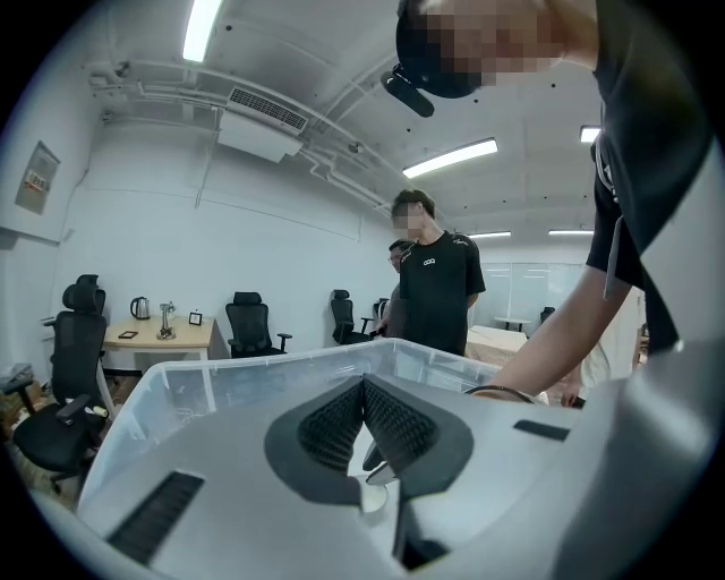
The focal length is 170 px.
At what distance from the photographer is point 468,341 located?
1.665 m

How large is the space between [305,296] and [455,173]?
12.517 ft

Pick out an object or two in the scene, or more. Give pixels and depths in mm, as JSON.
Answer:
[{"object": "bystander", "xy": [436, 284], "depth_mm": 805}]

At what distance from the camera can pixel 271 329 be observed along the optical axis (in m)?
2.191

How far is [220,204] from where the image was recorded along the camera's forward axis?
63.82 inches

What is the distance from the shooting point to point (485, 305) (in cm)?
440.0

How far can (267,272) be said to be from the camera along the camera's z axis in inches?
84.49

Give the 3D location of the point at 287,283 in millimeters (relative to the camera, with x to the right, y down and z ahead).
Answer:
(-1090, -96, 2349)

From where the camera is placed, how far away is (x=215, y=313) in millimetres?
1681

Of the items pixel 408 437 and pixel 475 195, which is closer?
pixel 408 437

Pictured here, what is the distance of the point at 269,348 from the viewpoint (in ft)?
6.263

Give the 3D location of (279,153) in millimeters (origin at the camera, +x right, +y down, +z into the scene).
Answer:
(-1079, -1777, 1734)

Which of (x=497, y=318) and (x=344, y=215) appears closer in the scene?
(x=344, y=215)

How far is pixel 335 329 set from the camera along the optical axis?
265.6 centimetres

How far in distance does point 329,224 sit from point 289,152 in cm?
128.8

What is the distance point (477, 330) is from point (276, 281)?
293.3 cm

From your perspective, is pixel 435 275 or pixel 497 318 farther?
pixel 497 318

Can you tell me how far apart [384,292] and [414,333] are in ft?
9.881
